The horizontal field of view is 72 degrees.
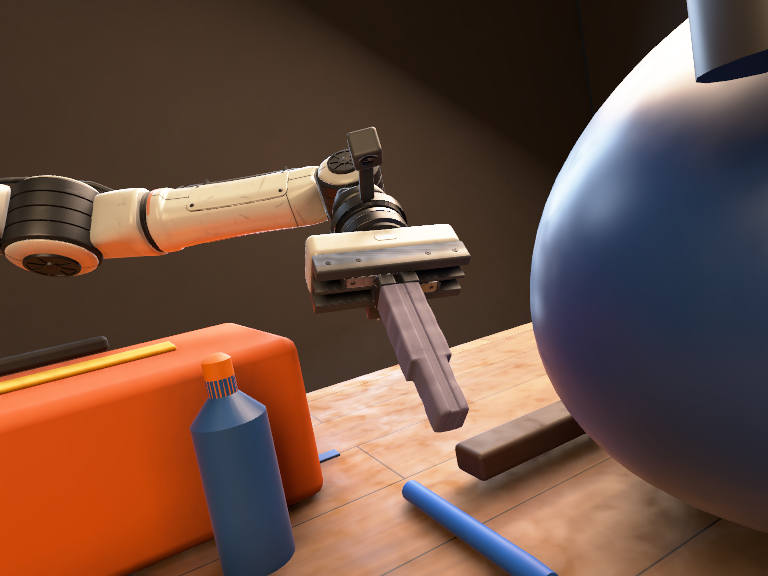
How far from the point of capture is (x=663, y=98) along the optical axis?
17.0cm

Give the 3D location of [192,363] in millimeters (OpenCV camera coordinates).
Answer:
(-147, 58, 404)

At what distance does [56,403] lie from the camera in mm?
358

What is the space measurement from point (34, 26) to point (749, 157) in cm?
252.8

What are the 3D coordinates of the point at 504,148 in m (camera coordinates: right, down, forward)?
(0.694, -0.804, 3.041)

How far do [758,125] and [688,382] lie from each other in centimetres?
6.9

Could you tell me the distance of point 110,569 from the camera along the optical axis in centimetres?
37.0

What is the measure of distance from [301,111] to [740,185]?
2.53 m

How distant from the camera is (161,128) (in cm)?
220.4

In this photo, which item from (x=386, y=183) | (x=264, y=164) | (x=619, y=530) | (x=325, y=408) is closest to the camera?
(x=619, y=530)

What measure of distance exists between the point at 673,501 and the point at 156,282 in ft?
7.16

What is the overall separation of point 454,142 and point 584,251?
2.84 m

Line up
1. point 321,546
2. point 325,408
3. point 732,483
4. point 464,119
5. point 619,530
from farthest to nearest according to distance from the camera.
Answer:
point 464,119
point 325,408
point 321,546
point 619,530
point 732,483

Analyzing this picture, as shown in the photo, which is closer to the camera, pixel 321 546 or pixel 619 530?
pixel 619 530

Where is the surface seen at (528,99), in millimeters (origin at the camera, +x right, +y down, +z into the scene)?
(854, -1114, 3119)

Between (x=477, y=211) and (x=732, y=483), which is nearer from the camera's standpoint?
(x=732, y=483)

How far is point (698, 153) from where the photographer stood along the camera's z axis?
0.475ft

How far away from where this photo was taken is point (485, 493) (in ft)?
1.33

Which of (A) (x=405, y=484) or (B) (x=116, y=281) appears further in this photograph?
(B) (x=116, y=281)

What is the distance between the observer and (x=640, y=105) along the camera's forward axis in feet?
0.59

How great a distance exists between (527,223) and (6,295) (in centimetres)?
257.2

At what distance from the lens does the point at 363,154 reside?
1.339ft

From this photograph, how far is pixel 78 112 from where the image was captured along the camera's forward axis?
206.6cm
